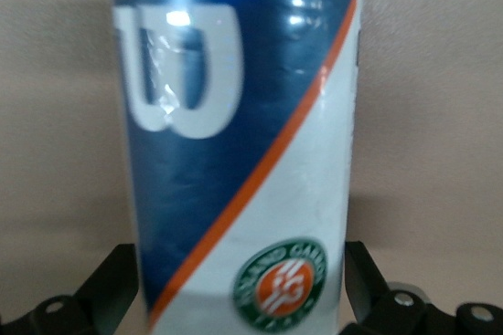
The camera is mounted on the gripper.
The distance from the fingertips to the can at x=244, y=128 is 9.4cm.
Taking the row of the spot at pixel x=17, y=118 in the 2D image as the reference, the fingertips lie below it.
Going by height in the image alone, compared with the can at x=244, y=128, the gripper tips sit lower.
